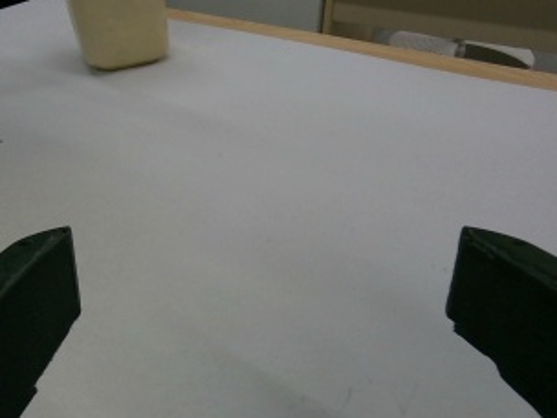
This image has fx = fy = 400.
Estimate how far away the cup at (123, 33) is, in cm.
35.6
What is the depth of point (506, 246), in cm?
8.2
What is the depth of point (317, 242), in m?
0.20
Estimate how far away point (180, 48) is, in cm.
41.1
